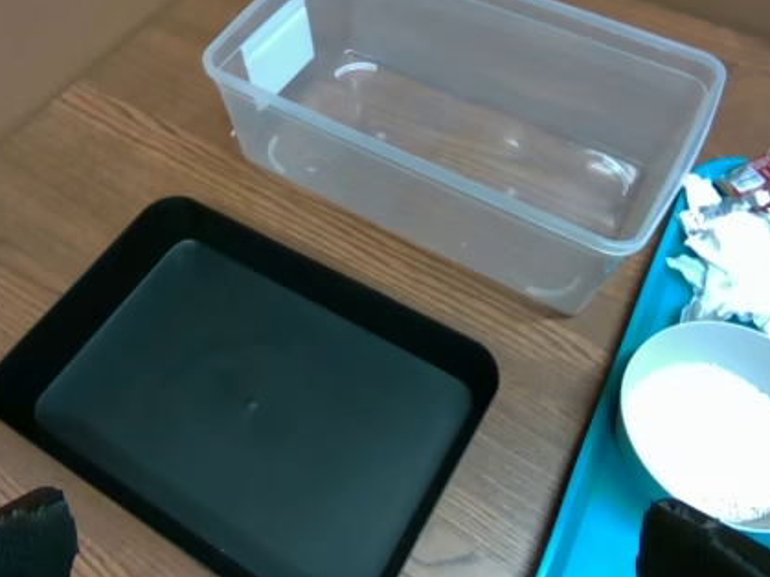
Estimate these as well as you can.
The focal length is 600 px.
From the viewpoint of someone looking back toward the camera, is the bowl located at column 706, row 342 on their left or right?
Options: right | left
left
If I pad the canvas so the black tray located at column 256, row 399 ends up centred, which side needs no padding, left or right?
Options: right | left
right
